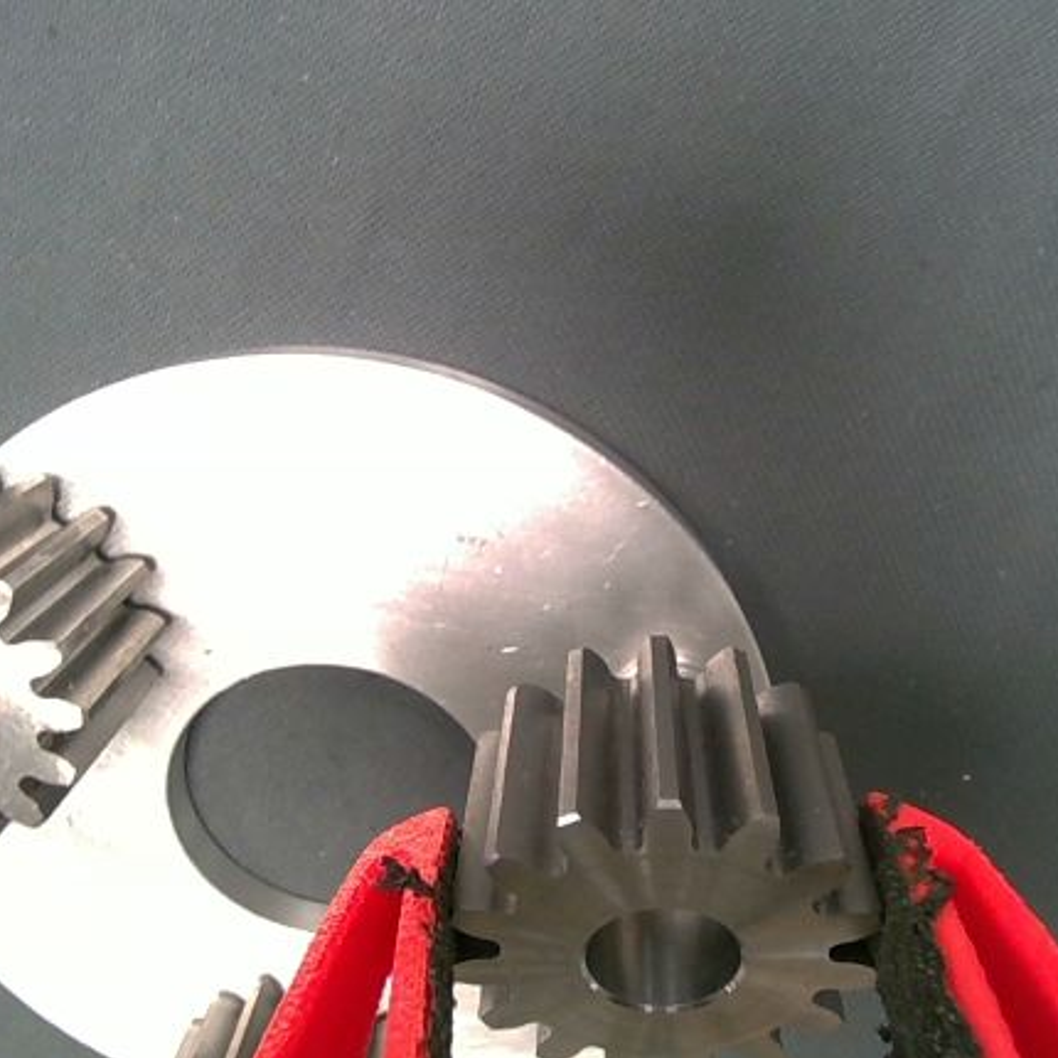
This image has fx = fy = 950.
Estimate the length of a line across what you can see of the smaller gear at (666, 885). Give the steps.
Actual size ≈ 4.3 cm
Opposite edges: (664, 1056), (671, 640)
Size in the image = √((671 - 664)² + (1056 - 640)²) = 416 px
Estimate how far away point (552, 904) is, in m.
0.085
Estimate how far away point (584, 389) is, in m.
0.128
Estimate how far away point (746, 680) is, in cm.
9.4
